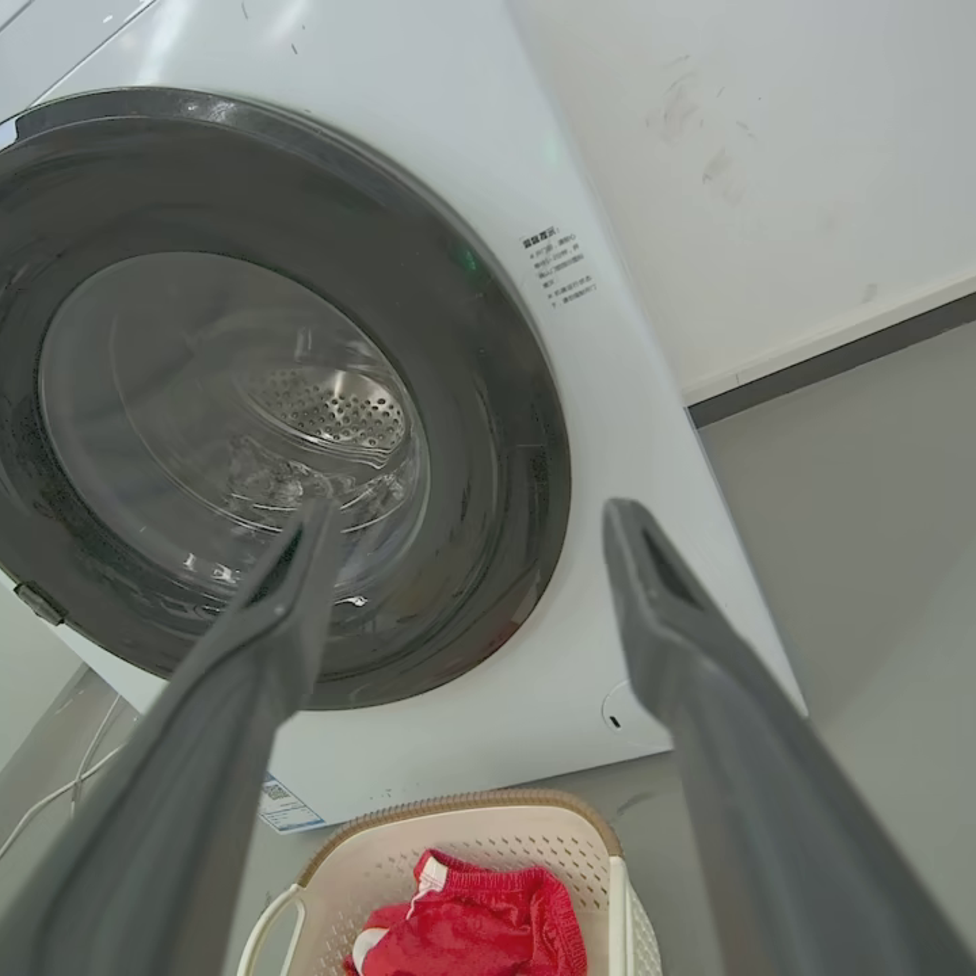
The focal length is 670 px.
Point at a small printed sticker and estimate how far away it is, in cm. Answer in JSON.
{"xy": [552, 246], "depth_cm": 40.1}
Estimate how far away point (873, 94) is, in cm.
83.8
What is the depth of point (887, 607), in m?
0.688
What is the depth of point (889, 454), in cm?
85.2
